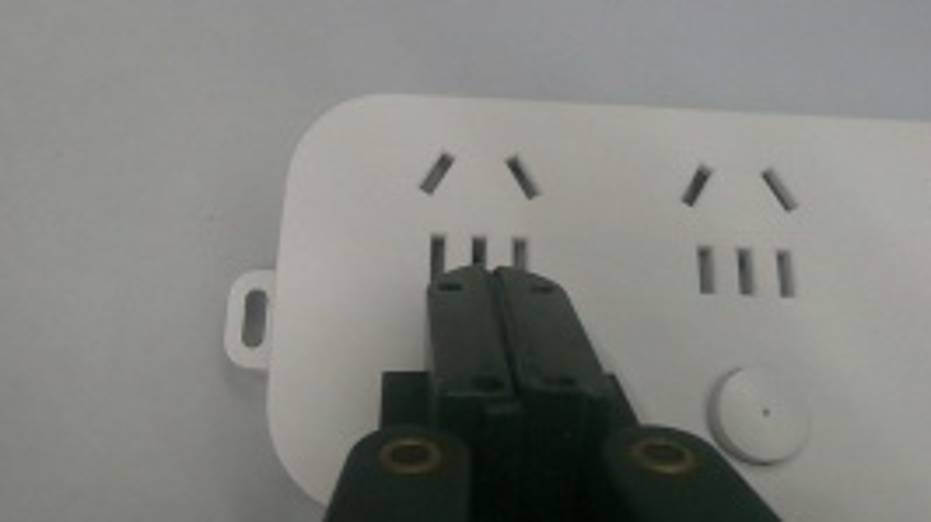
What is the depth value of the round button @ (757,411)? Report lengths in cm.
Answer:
11.2 cm
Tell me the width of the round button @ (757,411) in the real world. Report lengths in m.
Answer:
0.014 m
